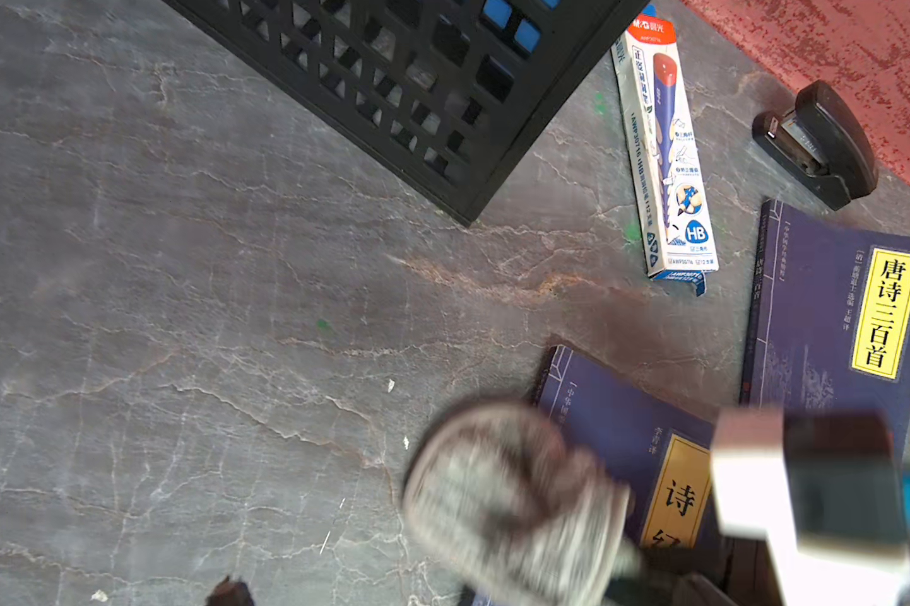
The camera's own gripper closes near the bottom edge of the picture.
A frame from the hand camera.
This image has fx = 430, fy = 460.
[request] do i go right to grab the grey fluffy cloth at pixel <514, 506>? Yes or no?
[reply] yes
[request] How much do the fingers need to go left or right to get in line with the book at pixel <842, 285> (cm)?
[reply] 29.3 to the right
[request] How far forward must the end effector still travel before its fingertips come level with the book at pixel <842, 285> (cm)? Number only.
[reply] 25.7
[request] Need depth of the grey fluffy cloth from the camera. Answer in cm. Number only.
[reply] 19.9
